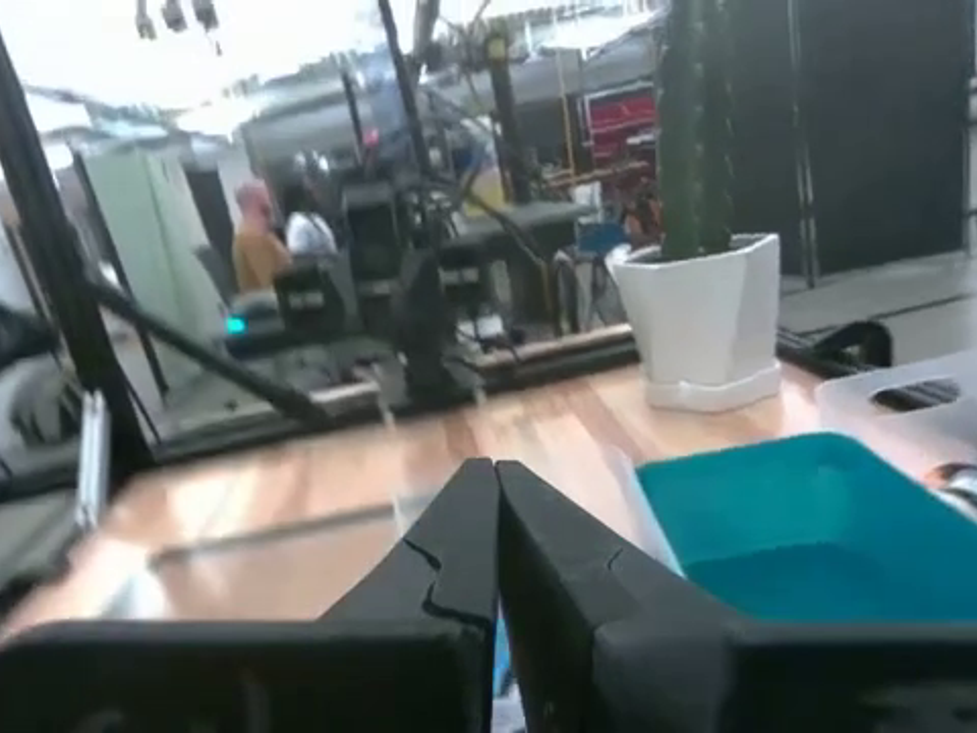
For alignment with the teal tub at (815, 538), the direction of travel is right.
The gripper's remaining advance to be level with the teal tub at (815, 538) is 23.4 centimeters.
